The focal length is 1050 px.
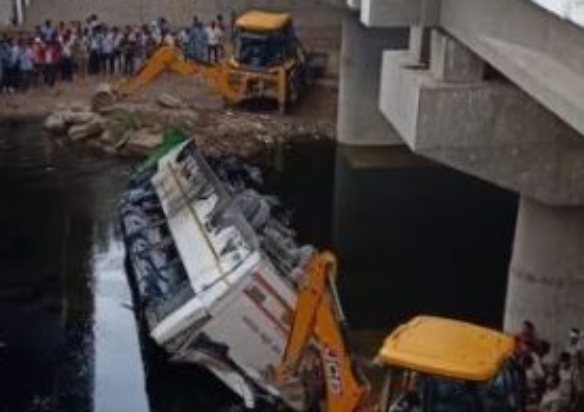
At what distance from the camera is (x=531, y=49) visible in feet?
28.8

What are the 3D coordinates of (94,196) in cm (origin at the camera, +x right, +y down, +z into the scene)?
(-364, -17, 1960)

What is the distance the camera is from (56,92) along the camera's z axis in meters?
25.6

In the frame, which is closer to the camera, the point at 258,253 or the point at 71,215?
the point at 258,253

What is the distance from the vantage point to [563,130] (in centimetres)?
1149

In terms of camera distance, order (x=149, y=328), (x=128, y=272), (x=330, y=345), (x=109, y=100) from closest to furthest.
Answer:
(x=330, y=345) → (x=149, y=328) → (x=128, y=272) → (x=109, y=100)

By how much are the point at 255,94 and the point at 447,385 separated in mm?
16159

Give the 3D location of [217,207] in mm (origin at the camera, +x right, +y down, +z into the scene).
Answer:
(-991, 20, 14164)

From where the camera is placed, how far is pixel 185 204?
1492 centimetres

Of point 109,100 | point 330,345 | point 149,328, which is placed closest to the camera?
point 330,345

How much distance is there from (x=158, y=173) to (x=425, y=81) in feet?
22.0

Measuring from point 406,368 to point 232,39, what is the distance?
21801 mm

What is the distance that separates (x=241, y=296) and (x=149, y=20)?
65.9 ft

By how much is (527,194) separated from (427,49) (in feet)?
6.52

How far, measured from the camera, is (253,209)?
14154 mm

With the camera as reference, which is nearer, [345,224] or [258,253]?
[258,253]

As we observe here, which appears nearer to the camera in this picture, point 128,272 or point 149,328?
point 149,328

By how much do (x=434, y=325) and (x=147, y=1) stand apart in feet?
73.0

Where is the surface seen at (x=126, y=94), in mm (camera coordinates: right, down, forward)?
(-3893, -2613, 25124)

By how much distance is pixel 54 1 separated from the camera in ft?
97.4

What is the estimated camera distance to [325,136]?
2357 cm

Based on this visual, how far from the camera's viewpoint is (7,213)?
18.7 meters

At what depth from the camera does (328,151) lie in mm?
22877
